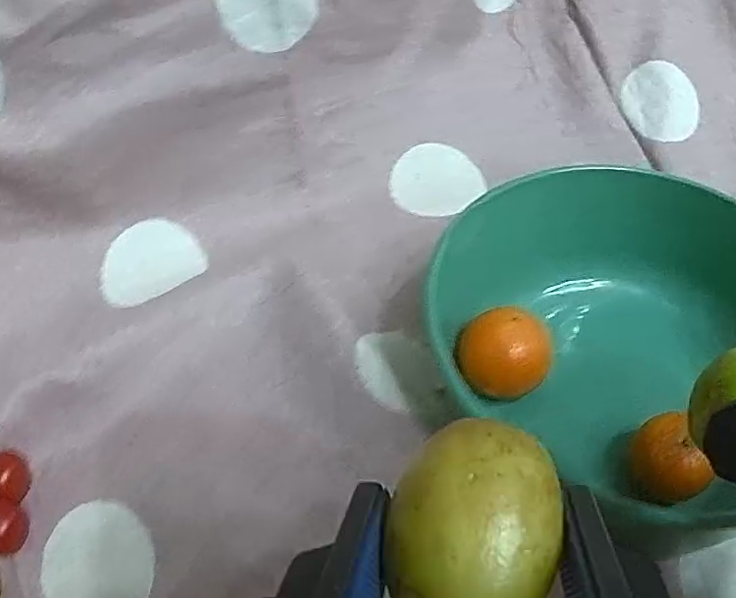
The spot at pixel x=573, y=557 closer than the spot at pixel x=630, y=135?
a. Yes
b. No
a
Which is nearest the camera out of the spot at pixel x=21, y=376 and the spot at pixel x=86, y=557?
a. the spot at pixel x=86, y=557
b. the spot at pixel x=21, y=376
a
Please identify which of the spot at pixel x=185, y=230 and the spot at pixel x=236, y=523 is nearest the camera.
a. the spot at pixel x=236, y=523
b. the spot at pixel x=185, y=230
a
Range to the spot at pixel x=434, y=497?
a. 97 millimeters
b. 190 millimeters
a
